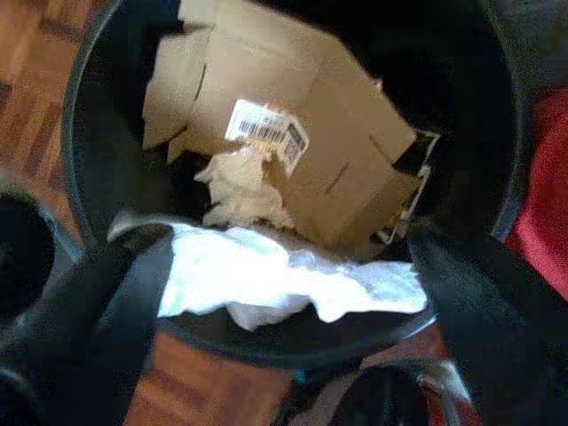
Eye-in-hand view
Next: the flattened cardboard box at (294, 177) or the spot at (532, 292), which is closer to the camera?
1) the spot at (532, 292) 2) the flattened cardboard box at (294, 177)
1)
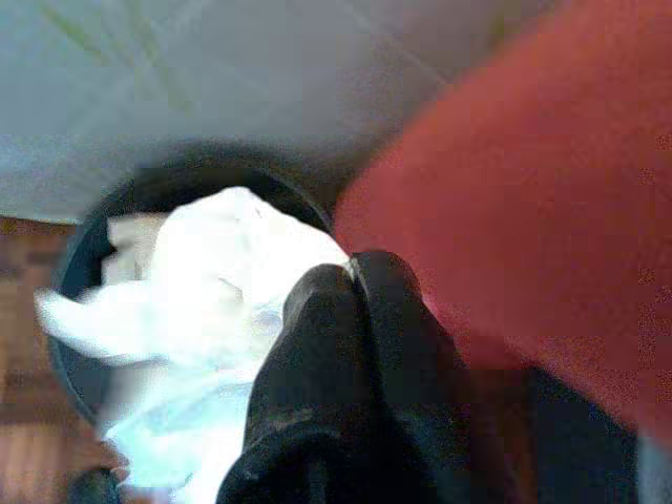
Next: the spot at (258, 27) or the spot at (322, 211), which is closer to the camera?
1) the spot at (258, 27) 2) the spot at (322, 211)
1)
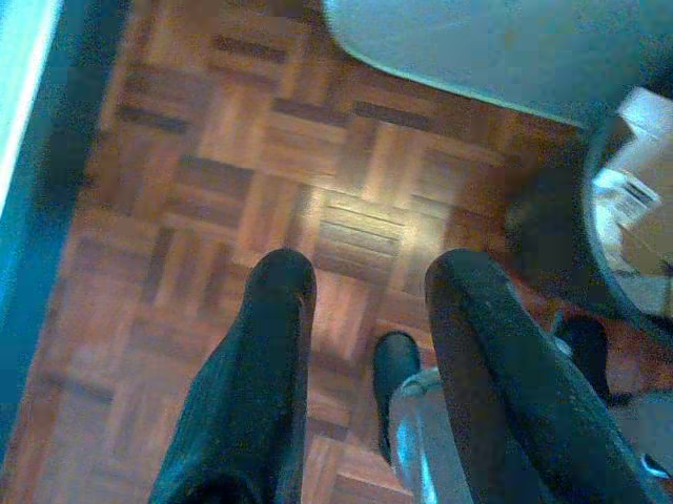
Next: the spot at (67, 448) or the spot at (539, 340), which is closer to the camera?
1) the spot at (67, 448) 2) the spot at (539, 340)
2)
